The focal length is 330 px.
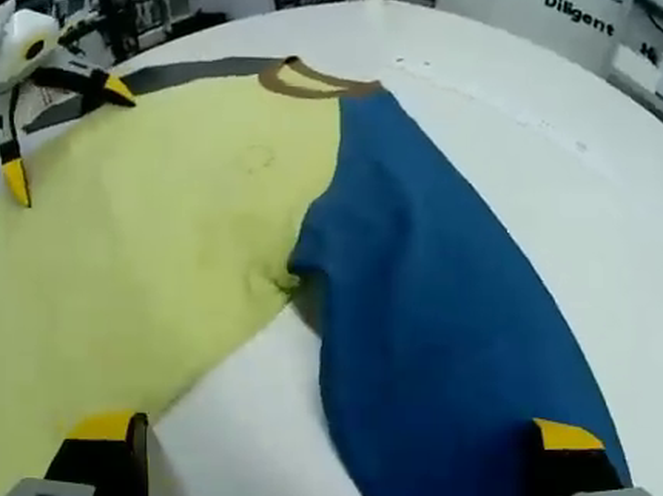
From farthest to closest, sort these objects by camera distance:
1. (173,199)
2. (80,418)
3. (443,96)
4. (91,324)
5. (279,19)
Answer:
(279,19) > (443,96) > (173,199) > (91,324) > (80,418)

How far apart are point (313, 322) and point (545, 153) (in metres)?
0.241

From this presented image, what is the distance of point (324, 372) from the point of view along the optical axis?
0.120m

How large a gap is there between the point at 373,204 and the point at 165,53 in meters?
0.525

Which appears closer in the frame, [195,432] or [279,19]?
[195,432]

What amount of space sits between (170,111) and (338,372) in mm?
280

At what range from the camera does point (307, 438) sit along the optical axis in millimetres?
104

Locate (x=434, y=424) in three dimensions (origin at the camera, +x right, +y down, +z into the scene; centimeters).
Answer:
(3.9, 6.5, 10.4)

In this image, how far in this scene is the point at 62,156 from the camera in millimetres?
240

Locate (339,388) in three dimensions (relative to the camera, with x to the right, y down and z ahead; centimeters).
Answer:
(0.3, 5.3, 11.5)

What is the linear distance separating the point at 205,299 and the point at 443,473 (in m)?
0.123

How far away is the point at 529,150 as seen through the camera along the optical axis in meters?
0.228

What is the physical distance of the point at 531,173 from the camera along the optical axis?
207 mm

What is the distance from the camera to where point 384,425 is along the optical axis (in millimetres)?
105

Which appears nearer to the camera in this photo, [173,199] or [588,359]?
[588,359]

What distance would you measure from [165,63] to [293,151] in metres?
0.366

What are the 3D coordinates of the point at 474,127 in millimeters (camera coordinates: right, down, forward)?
(120, -104, 244)

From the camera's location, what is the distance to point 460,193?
182 mm

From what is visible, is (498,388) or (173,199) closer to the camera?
(498,388)

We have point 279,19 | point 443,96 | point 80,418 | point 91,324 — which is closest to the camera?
point 80,418

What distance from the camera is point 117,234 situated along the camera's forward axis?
16.6 cm

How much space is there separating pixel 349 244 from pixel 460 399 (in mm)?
87

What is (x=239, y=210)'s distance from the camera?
17.3 centimetres
